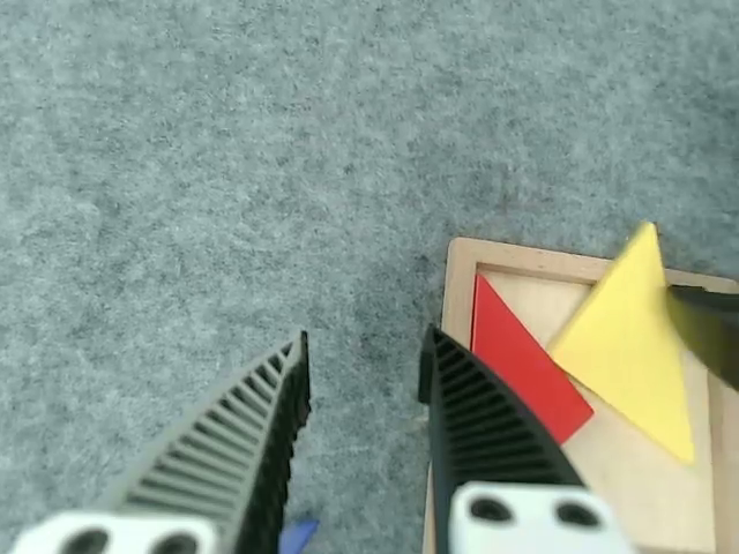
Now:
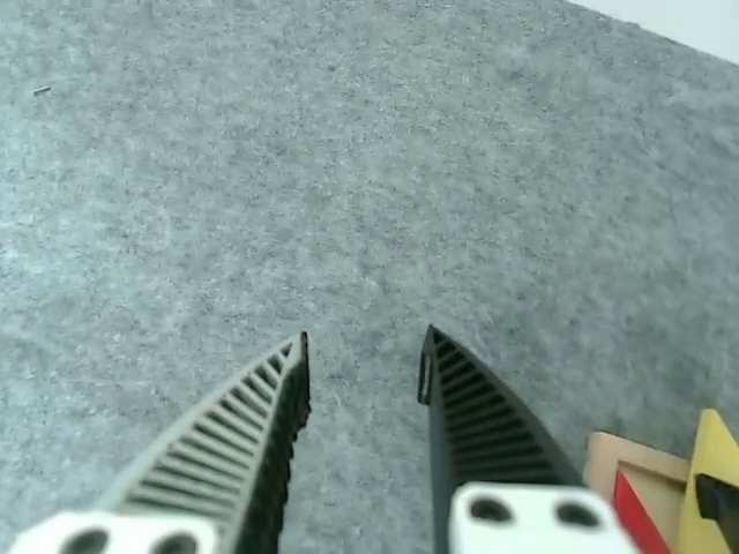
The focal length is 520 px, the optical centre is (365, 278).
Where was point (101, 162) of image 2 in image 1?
out of view
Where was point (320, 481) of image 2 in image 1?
[110, 462]
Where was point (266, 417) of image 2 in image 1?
on the gripper
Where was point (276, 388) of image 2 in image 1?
on the gripper
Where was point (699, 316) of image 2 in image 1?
[477, 123]
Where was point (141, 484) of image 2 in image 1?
on the gripper
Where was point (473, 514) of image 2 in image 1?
on the gripper
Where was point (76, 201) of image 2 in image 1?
out of view
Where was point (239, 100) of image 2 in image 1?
out of view
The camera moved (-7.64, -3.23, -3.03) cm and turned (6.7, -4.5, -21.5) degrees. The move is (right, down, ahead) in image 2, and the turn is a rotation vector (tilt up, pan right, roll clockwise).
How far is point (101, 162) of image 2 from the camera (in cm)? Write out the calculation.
Match in image 1: out of view, so can't triangulate
Depth: about 24.9 cm
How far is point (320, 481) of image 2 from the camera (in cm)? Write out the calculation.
Match in image 1: (110, 462)
Lens distortion: small
Without the rotation = (110, 462) rotated by (-6.7, 4.5, 21.5) degrees = (90, 422)
Shift in x = 90 - 320 = -230 px
Pixels from centre = 90 - 365 = -275 px
Depth = (focal length * move right - pixels from centre * move ahead) / shift = (520 * (-7.64) - (-275) * (-3.03)) / (-230) = (-3972.8 - 833.25) / (-230) = -4806.05 / (-230) = 20.9 cm
